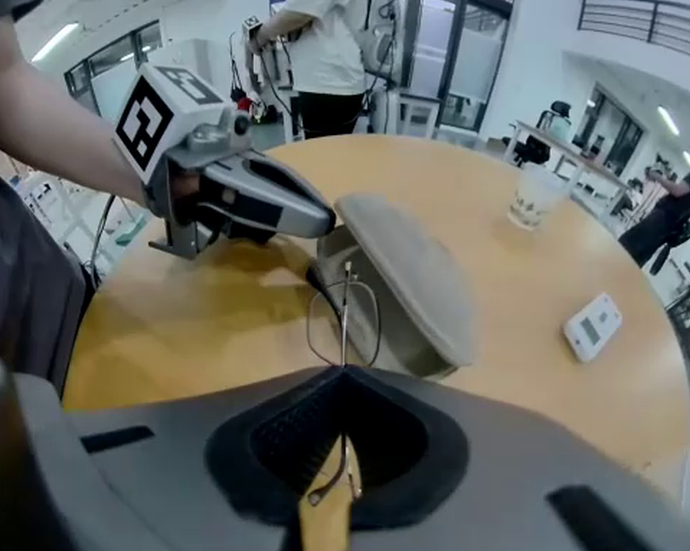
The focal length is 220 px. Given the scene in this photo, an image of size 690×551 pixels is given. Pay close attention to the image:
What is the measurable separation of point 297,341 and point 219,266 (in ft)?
0.401

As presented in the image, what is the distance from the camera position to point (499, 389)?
0.513 ft

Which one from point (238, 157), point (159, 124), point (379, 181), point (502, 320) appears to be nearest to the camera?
point (159, 124)

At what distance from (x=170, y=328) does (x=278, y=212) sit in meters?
0.150

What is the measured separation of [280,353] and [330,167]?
32.9 centimetres

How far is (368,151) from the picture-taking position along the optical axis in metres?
0.424

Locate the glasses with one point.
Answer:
(345, 305)

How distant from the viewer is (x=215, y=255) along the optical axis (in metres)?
0.225

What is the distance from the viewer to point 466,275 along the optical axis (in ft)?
0.750

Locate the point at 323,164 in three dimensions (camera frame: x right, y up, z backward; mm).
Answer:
(-40, 206, -372)

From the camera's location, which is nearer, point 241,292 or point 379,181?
point 241,292

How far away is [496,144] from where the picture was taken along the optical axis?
10.745 feet

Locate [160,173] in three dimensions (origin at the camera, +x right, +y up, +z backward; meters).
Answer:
(-0.132, 0.071, -0.117)

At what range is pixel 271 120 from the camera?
119.45 inches

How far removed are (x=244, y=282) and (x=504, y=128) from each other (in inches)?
198.16

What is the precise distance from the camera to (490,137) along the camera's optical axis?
323.4 centimetres

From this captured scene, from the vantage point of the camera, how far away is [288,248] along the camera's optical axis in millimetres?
239

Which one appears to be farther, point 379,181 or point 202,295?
point 379,181
